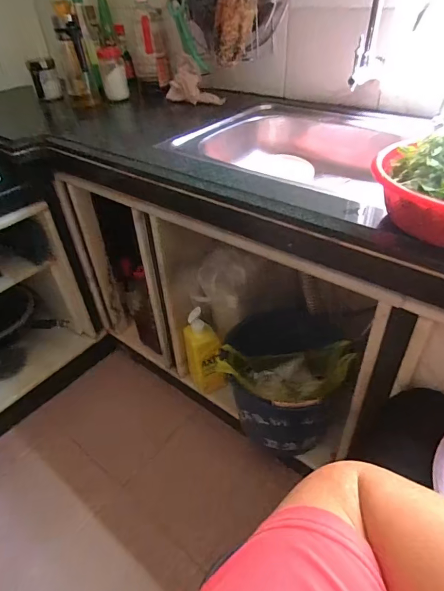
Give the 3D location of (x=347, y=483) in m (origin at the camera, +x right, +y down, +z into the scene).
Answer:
(0.069, 0.104, 0.214)

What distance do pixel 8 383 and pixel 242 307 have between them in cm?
83.6

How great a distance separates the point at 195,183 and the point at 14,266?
0.710 metres

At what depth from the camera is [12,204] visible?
0.993 metres

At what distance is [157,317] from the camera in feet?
3.579

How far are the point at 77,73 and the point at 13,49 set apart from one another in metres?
0.395

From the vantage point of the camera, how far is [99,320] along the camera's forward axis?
51.91 inches

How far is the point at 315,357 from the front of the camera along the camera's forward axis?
3.365ft

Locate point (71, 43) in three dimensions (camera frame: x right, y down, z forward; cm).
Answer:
(-38.0, -63.8, 97.7)

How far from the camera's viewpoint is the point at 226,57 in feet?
2.854

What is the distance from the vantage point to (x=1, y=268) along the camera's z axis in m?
1.063

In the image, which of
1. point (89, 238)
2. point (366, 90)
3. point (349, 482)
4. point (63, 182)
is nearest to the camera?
point (349, 482)

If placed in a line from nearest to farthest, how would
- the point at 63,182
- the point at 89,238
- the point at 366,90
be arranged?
1. the point at 366,90
2. the point at 63,182
3. the point at 89,238

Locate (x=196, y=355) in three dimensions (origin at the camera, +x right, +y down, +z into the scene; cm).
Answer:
(-7.0, 16.7, 106.6)

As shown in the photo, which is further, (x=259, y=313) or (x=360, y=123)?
(x=259, y=313)

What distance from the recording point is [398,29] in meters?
0.756

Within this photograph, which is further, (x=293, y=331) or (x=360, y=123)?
(x=293, y=331)

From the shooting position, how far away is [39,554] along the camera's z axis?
1127 millimetres

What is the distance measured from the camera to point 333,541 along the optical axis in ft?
0.588

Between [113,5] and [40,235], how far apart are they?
720 mm

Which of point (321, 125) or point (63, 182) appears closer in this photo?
point (321, 125)

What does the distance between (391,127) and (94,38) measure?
88.6cm

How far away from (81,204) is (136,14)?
528 mm
